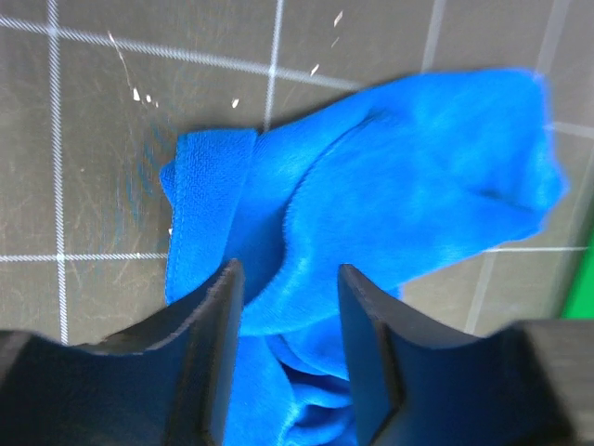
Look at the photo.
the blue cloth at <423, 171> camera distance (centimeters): 24.8
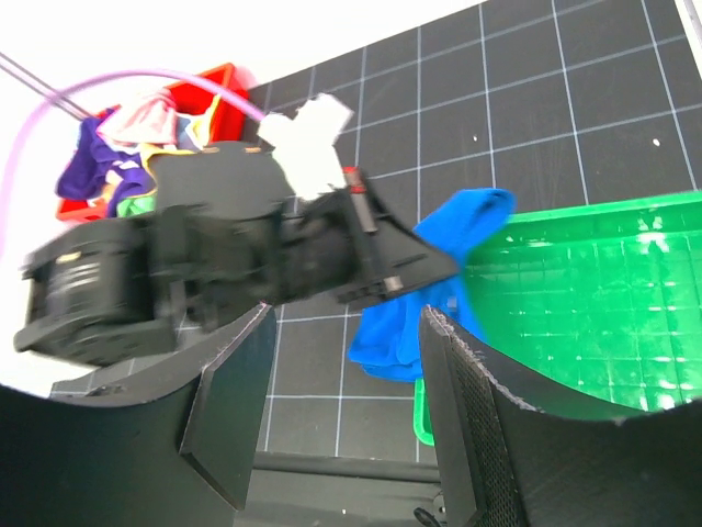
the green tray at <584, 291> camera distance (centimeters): 46.7
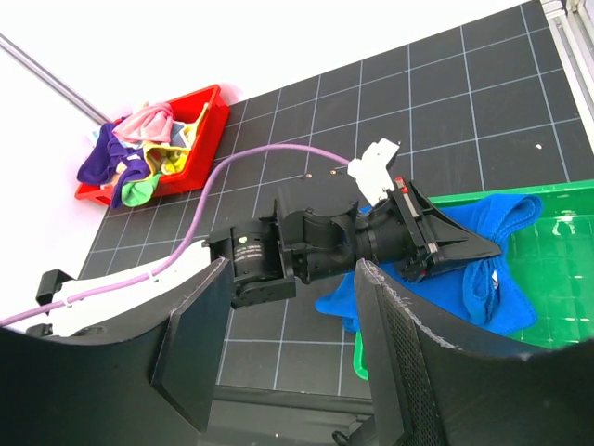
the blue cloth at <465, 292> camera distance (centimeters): 36.5
